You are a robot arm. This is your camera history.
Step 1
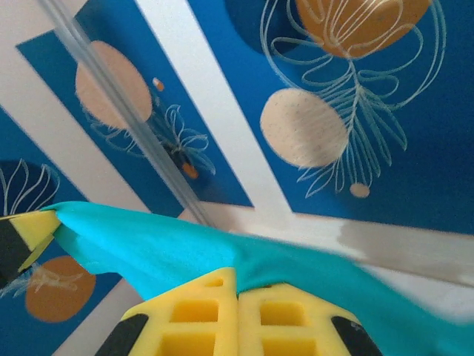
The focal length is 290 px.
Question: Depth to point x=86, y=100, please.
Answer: 29.8 inches

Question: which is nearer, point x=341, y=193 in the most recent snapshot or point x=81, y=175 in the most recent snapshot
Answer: point x=341, y=193 in the most recent snapshot

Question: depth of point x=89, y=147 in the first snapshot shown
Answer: 30.2 inches

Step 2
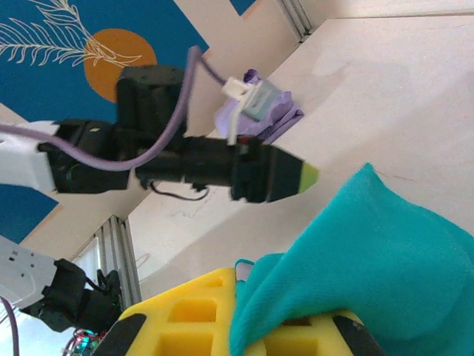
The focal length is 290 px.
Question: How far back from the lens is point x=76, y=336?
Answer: 20.4 inches

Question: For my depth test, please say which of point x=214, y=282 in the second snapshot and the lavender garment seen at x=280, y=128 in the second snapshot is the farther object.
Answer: the lavender garment seen at x=280, y=128 in the second snapshot

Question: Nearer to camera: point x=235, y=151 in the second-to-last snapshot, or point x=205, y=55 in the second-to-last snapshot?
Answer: point x=205, y=55 in the second-to-last snapshot

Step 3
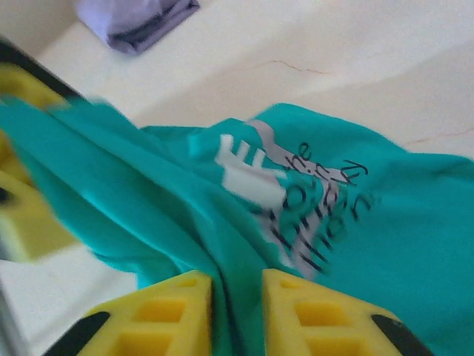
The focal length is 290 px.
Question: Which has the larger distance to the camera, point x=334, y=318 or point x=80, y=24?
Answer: point x=80, y=24

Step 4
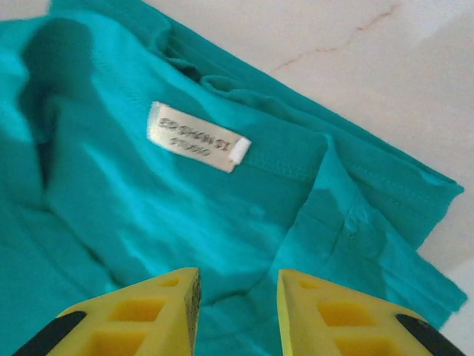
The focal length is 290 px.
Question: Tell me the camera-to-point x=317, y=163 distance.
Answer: 4.8 inches

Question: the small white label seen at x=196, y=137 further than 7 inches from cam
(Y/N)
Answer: N

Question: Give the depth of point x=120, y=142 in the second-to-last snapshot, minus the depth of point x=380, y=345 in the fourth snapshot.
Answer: 1.3 inches

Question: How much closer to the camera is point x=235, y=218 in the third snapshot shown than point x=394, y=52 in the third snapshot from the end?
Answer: 15.7 inches

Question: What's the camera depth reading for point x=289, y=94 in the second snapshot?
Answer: 21.8 inches

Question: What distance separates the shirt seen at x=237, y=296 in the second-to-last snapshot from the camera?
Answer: 3.2 inches

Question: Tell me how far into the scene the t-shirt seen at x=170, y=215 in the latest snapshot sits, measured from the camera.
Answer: 5.2 inches

